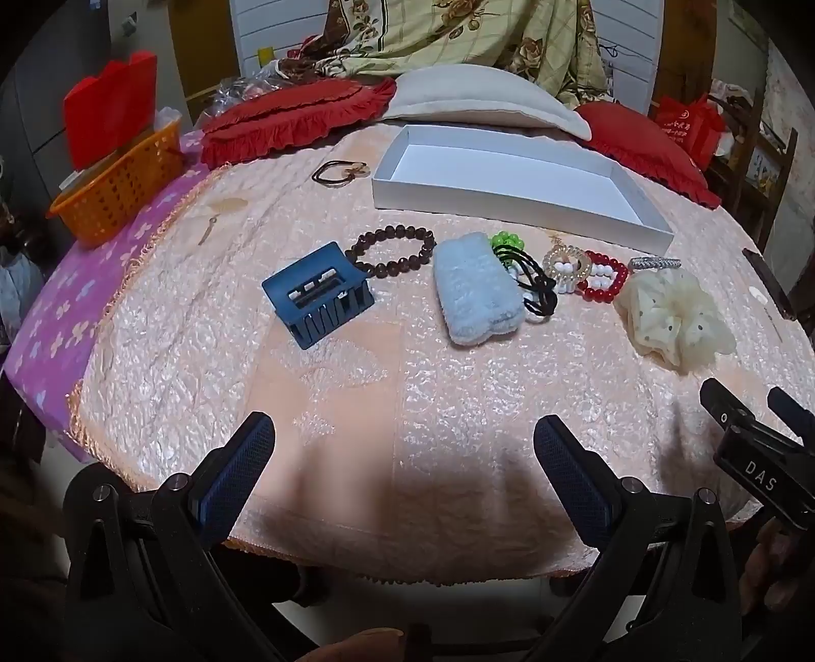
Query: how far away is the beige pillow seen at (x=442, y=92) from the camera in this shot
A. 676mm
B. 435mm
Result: B
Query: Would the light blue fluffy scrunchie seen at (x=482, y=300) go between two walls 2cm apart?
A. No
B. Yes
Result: A
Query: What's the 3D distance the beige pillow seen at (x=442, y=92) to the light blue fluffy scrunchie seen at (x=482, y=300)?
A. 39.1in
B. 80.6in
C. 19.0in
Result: C
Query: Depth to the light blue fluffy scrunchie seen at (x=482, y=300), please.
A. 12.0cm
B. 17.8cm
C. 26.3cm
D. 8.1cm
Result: B
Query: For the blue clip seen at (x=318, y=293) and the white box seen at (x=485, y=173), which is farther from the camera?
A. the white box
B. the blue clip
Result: A
